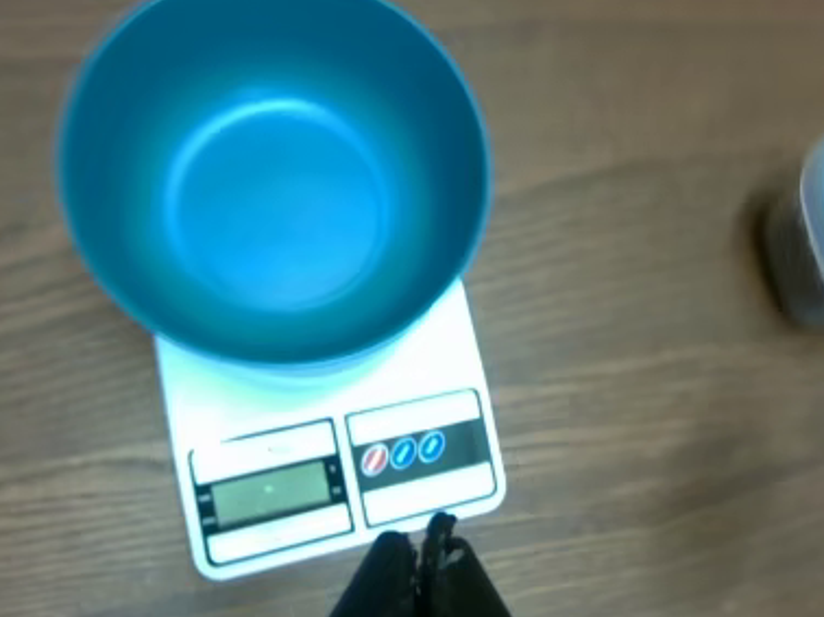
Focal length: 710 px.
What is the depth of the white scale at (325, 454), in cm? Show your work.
Physical size ≈ 15.1 cm
Edges: (176, 462), (488, 402)
Size in pixels = √((488 - 176)² + (462 - 402)²) = 318 px
Depth = focal length × physical size / size in pixels = 710 × 15.1 / 318 = 33.7 cm
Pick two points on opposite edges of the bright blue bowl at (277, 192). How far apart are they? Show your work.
Physical size ≈ 16.5 cm
Edges: (59, 165), (489, 165)
Size in pixels = 489 - 59 = 430 px
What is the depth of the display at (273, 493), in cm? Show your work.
Physical size ≈ 5.3 cm
Edges: (214, 507), (329, 480)
Size in pixels = √((329 - 214)² + (507 - 480)²) = 118 px
Depth = focal length × physical size / size in pixels = 710 × 5.3 / 118 = 31.9 cm
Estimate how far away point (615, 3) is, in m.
0.452
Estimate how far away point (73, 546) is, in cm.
32.4
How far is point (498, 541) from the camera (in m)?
0.364
